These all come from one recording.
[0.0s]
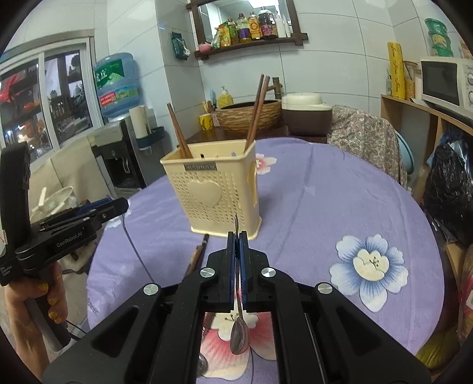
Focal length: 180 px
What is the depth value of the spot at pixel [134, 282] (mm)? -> About 250 mm.
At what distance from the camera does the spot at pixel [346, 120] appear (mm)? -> About 686 mm.
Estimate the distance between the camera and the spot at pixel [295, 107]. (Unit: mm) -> About 667 mm.
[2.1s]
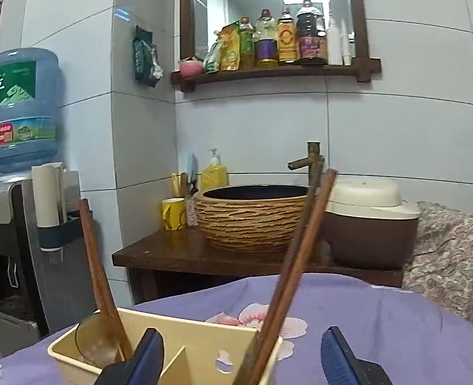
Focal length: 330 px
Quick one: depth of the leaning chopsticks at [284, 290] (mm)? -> About 185 mm.
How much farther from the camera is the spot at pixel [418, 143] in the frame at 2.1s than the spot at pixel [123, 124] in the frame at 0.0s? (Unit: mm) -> 264 mm.
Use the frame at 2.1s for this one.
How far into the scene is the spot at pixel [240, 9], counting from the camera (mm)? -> About 1159 mm.
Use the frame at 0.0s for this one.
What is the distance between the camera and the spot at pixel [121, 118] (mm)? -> About 766 mm.
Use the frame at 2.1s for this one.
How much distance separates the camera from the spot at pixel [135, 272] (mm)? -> About 983 mm.
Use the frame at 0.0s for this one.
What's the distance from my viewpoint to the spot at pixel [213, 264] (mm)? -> About 91 mm.
